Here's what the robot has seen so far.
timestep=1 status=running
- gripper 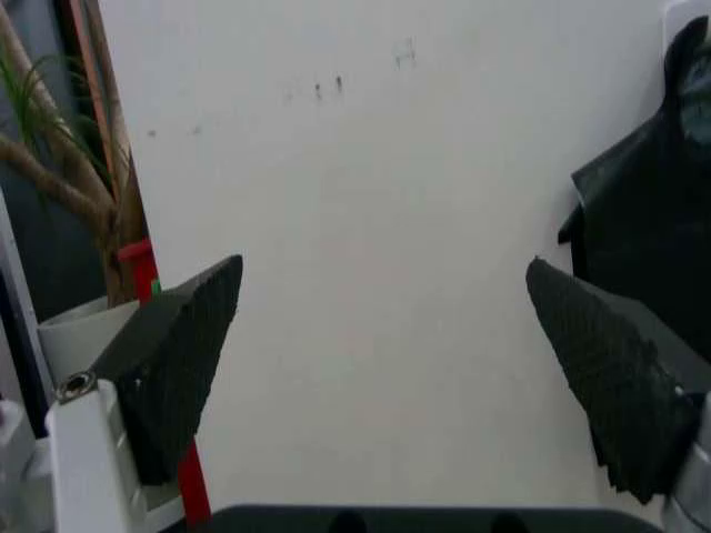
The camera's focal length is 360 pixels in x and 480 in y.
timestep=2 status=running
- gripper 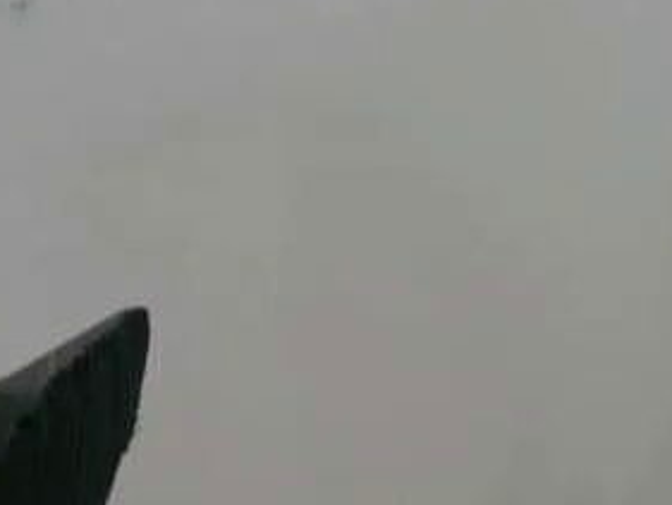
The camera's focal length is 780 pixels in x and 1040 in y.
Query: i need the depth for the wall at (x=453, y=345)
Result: About 49.4 centimetres.
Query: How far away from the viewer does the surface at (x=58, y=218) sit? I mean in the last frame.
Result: About 53.5 centimetres.
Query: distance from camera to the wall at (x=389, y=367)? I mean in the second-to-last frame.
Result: About 53.9 centimetres.
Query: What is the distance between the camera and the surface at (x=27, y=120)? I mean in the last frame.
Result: About 53.6 centimetres.
